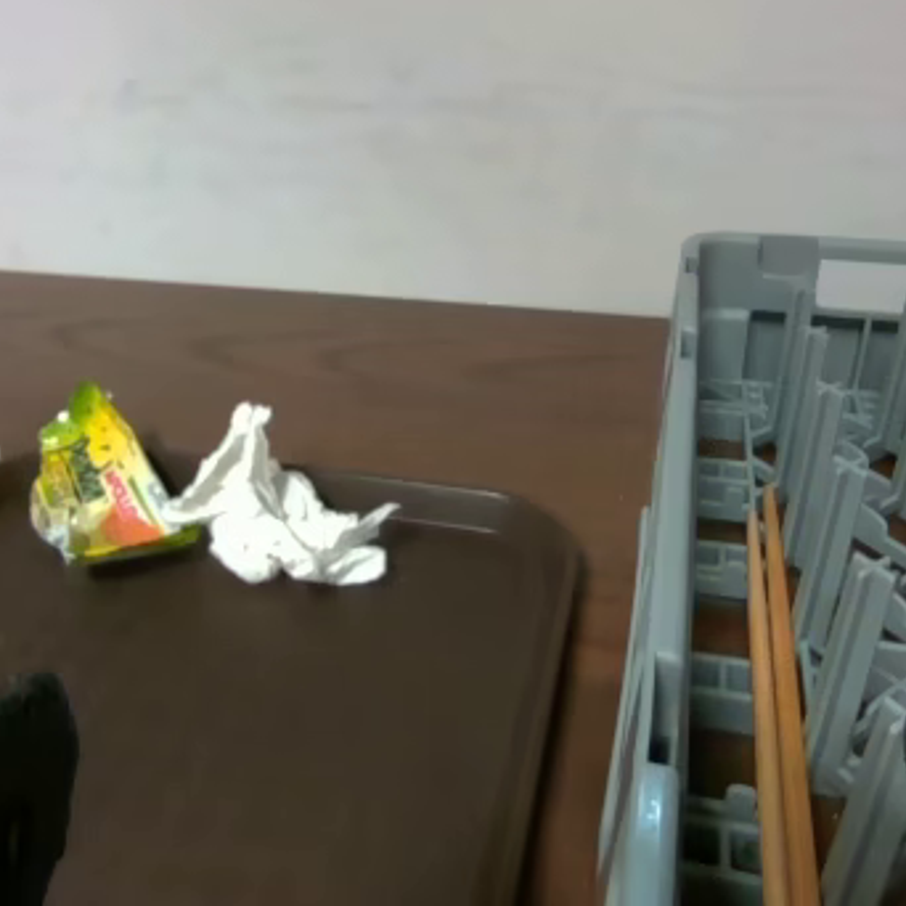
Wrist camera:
Input: How far does the TCP still need to travel forward to reach the level of the tissue @ (250, 496)?
A) 65 mm
B) 33 mm
C) 126 mm
D) 246 mm
Output: D
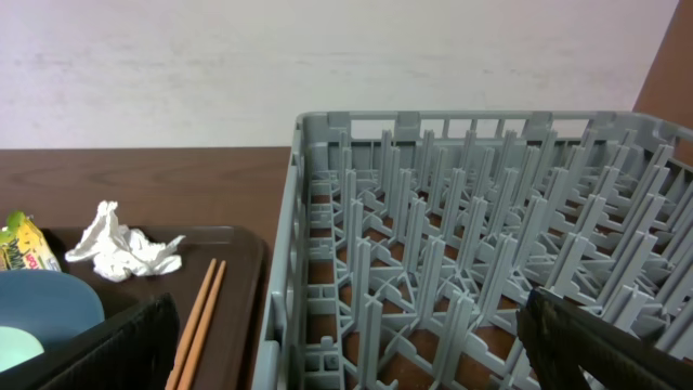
Input: How far does the TCP still need to travel forward to reach the level of the tissue @ (114, 244)?
A) 298 mm
B) 202 mm
Output: B
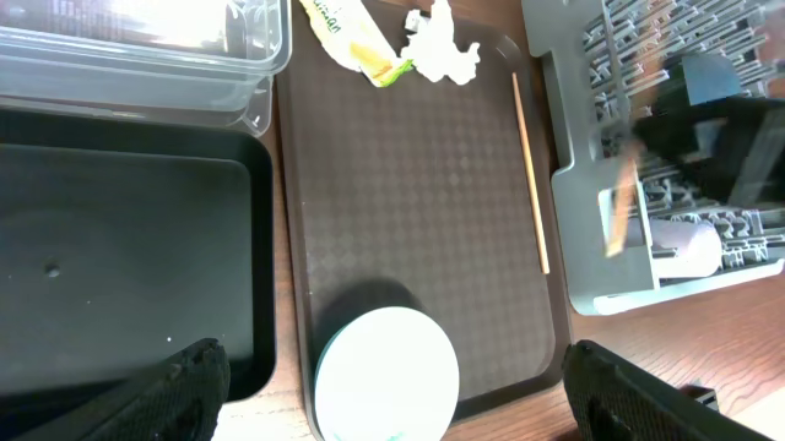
Input: How far does the TCP still need to travel forward to reach the level of the black tray @ (137, 200)?
A) 93 mm
B) 188 mm
Output: B
